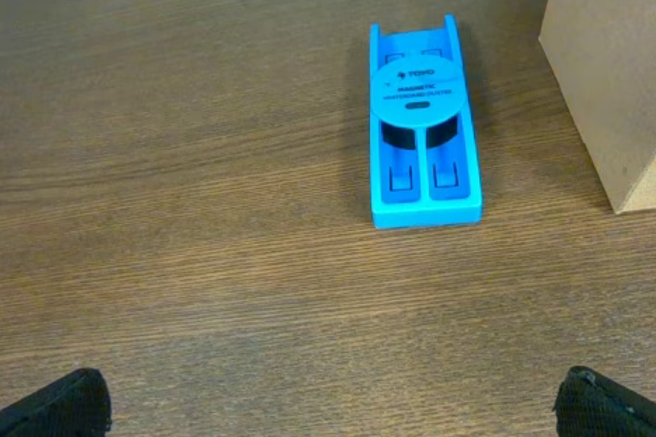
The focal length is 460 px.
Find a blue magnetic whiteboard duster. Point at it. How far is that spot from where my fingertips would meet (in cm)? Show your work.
Where the fingertips would meet: pixel (332, 390), depth ≈ 9.5 cm
Blue magnetic whiteboard duster: pixel (425, 167), depth ≈ 22.3 cm
Ahead = object depth - fingertip depth = 22.3 - 9.5 = 12.8 cm
Right of the fingertips ≈ 4.4 cm
Down from the fingertips ≈ -6.4 cm
Total distance = √(ahead² + right² + down²) = √(12.8² + 4.4² + (-6.4)²) = 15.0 cm
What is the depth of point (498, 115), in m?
0.259
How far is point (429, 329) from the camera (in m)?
0.204
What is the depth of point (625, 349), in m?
0.186
